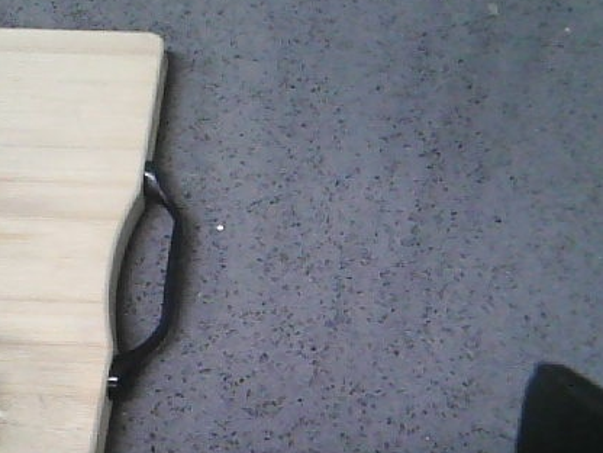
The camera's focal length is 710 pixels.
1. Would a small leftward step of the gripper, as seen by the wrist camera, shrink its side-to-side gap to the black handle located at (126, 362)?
yes
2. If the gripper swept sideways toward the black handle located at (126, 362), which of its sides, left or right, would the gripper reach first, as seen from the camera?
right
